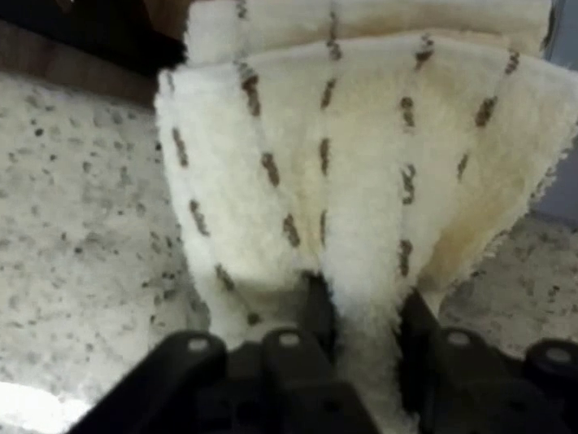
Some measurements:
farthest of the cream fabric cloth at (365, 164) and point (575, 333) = point (575, 333)
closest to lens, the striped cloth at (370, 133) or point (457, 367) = point (457, 367)
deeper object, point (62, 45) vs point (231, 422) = point (62, 45)
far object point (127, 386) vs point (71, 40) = point (71, 40)
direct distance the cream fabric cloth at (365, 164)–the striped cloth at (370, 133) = 0.7 cm
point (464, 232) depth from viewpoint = 15.3 cm
